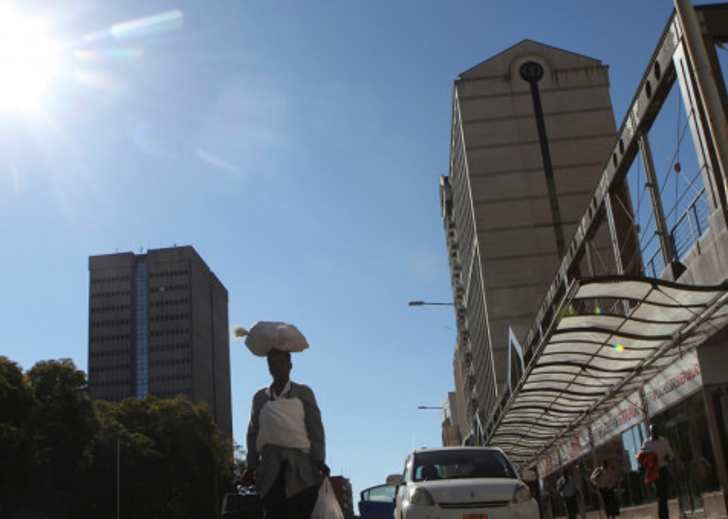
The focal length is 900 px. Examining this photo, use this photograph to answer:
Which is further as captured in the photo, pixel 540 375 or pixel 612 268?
pixel 612 268

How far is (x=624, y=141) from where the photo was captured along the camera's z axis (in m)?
18.5

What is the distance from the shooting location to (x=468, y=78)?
62.5 metres

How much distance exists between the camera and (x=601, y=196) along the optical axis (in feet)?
71.6

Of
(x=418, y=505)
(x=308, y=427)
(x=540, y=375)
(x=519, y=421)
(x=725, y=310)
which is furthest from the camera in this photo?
(x=519, y=421)

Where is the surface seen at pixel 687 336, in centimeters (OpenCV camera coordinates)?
(556, 131, 1516)

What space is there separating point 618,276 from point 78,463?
4322cm

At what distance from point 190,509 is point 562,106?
1498 inches

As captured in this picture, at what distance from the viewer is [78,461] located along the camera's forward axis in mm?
49094

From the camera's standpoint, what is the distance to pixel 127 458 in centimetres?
5737

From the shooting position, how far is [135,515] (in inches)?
2264

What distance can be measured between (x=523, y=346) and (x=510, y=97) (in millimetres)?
27234

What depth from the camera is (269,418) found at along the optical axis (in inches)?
259

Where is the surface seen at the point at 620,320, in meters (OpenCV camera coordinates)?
(3.99, 0.95, 13.79)

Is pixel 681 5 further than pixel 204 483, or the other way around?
pixel 204 483

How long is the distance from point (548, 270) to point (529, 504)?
4853 centimetres

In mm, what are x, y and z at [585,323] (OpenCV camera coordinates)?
(3423, 993, 13743)

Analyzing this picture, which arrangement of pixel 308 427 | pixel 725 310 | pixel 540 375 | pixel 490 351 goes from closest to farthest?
pixel 308 427 < pixel 725 310 < pixel 540 375 < pixel 490 351

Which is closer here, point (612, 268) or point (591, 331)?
point (591, 331)

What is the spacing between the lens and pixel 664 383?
61.4ft

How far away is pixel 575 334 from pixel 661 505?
10.8 feet

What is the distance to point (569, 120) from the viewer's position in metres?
60.5

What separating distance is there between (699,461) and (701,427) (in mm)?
793
